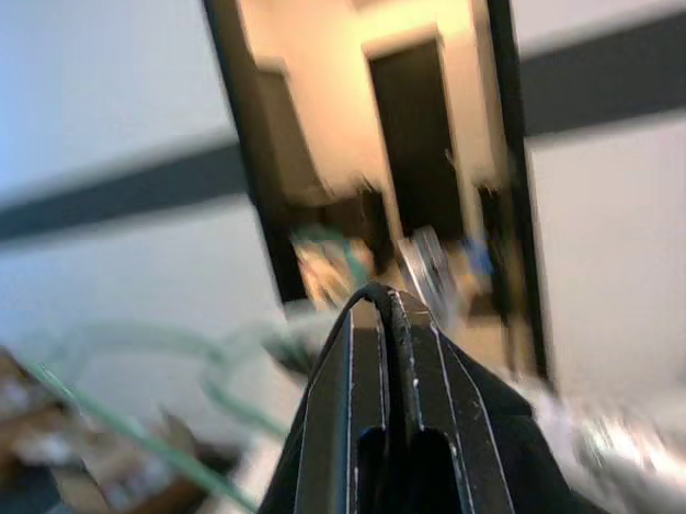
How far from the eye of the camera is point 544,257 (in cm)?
87.1

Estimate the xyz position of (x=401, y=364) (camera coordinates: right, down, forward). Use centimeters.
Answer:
(1.0, 1.8, 7.5)

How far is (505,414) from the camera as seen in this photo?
75 millimetres

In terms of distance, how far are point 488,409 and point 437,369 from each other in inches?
0.40

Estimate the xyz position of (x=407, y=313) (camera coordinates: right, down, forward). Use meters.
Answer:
(0.013, 0.011, 0.088)

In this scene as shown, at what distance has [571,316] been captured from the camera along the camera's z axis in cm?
88.8

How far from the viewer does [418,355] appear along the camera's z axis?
0.076 m

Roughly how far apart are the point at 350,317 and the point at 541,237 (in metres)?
0.861

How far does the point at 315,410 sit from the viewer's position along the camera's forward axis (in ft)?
0.228

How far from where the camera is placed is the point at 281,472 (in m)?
0.066

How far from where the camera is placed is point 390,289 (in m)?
0.101

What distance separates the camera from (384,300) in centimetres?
9.6

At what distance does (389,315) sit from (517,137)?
0.826 metres

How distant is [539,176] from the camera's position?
825 millimetres

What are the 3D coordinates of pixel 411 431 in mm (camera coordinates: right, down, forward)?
(10, 26, 65)
